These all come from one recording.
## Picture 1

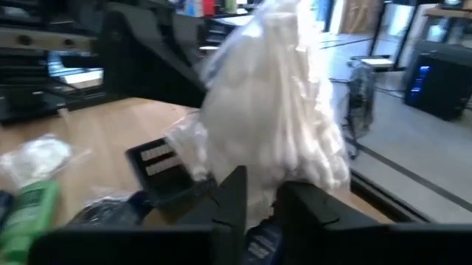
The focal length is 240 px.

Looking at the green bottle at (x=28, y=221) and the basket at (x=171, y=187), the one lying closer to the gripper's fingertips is the basket.
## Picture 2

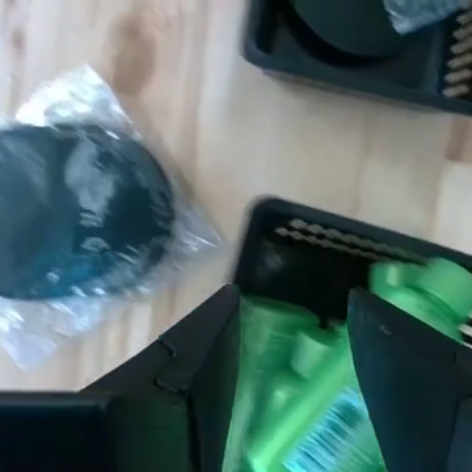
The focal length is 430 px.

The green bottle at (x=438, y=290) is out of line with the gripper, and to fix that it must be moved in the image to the left.
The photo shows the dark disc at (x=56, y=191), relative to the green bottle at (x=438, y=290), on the left.
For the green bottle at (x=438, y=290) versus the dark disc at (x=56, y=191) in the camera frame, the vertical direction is down.
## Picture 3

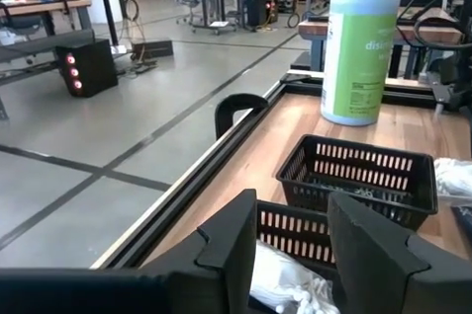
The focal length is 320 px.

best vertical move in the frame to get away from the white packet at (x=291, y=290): up
